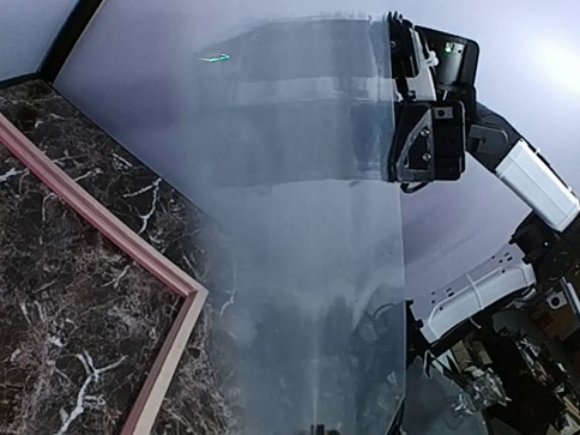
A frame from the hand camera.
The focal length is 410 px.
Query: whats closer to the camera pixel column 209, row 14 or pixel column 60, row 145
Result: Pixel column 60, row 145
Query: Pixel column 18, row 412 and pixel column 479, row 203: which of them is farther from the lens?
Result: Pixel column 479, row 203
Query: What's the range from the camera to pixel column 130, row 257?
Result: 495 millimeters
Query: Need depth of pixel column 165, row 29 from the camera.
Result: 647 millimeters
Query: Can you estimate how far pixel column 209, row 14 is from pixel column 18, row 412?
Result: 632 millimeters
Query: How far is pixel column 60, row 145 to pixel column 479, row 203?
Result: 739 millimeters
